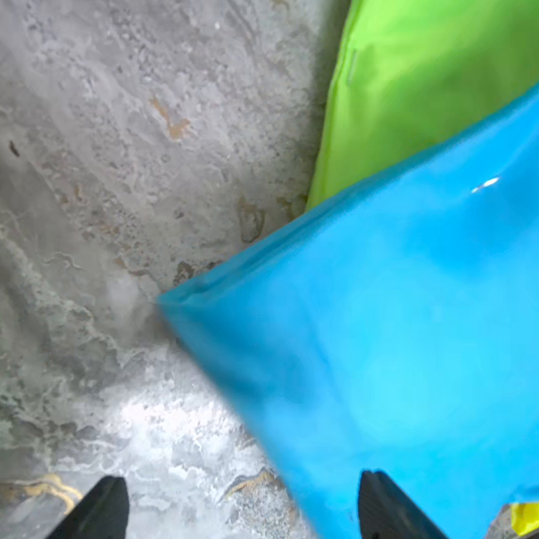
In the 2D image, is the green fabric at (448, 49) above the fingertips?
Yes.

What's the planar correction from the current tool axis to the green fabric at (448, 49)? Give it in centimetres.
You'd move 8.2 cm right and 10.7 cm up.

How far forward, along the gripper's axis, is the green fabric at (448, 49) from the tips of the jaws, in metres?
Approx. 0.101 m.

